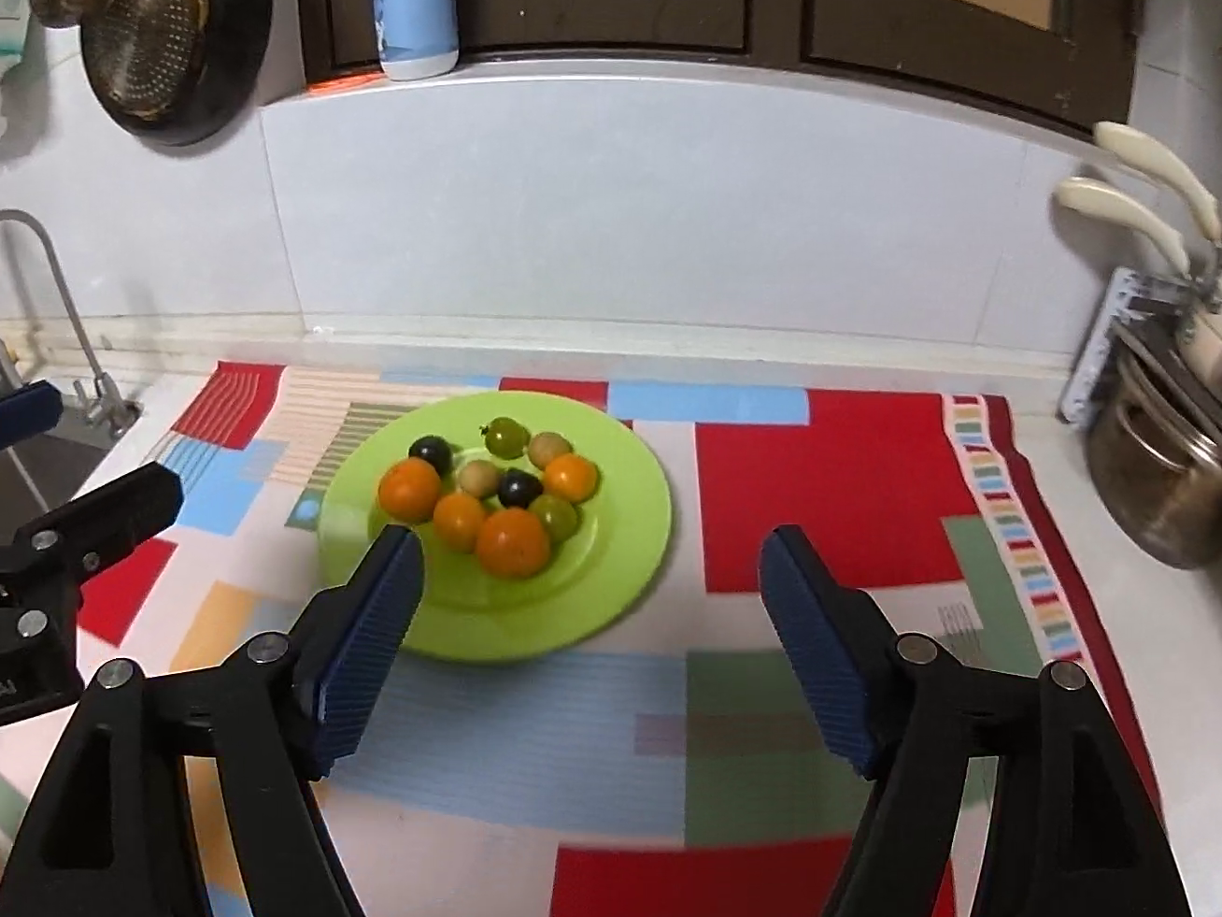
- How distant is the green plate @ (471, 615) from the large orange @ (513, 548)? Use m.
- 0.04 meters
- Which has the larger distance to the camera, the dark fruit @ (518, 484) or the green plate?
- the dark fruit
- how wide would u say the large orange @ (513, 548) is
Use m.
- 0.04 meters
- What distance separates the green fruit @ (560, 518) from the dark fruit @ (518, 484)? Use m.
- 0.03 meters
